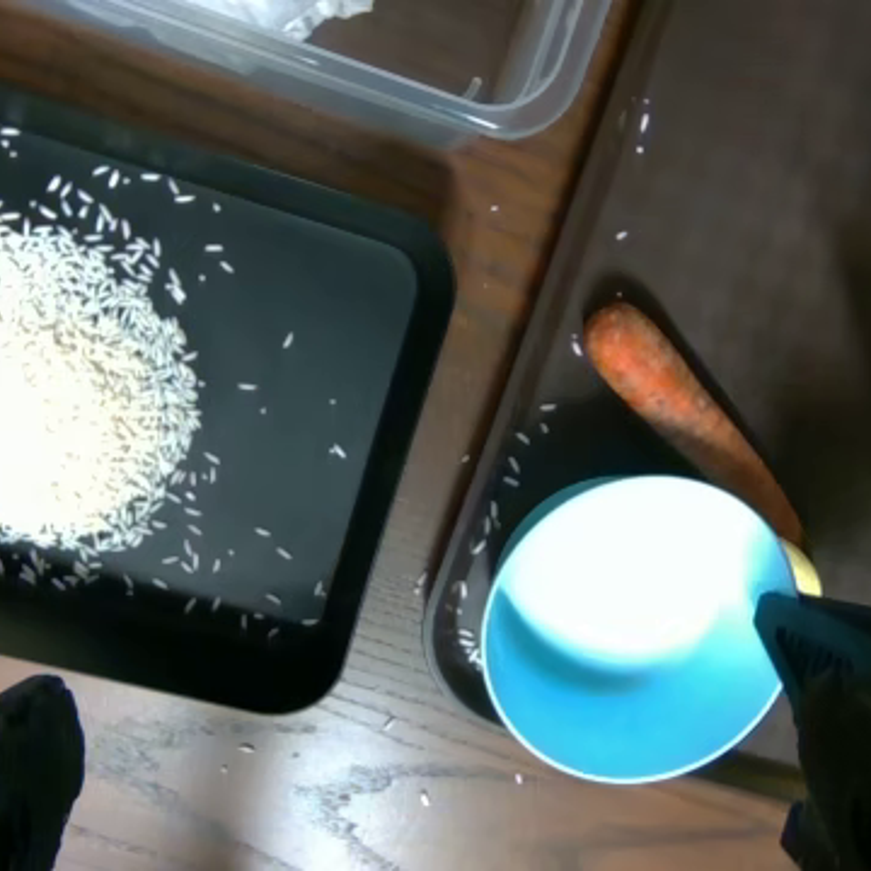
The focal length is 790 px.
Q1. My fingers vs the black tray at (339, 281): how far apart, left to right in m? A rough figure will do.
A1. 0.04 left

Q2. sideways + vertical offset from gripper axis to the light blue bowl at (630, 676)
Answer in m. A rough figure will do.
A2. 0.08 right, 0.16 down

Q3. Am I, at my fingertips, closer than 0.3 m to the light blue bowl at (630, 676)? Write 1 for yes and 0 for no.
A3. 1

